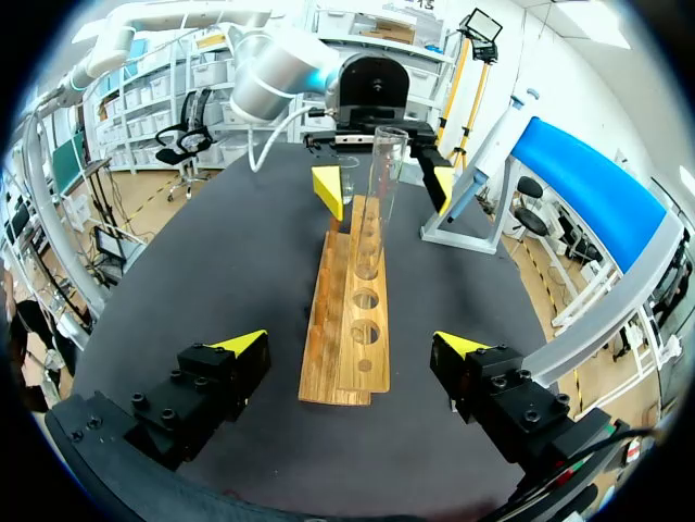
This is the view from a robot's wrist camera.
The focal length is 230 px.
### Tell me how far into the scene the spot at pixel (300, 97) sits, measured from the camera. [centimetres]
148.5 cm or so.

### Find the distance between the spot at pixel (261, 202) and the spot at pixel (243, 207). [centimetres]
Close to 3.6 cm.

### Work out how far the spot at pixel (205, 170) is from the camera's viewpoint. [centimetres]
203.7 cm, roughly.

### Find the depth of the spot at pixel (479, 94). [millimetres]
1335 mm or so.

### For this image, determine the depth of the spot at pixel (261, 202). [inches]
Close to 16.2 in.

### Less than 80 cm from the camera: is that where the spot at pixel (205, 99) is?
No

